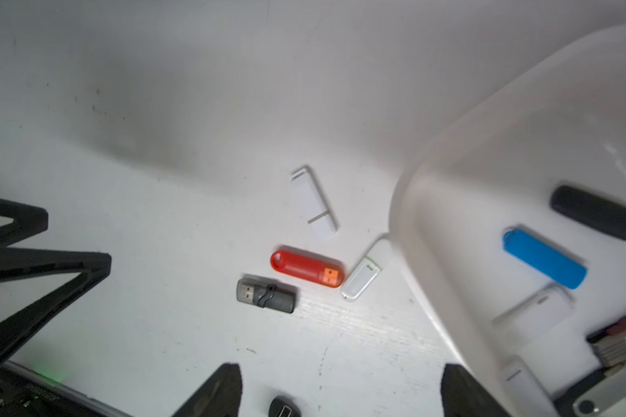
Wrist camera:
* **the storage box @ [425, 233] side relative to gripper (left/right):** Right
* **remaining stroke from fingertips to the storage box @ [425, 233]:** 12.2 cm
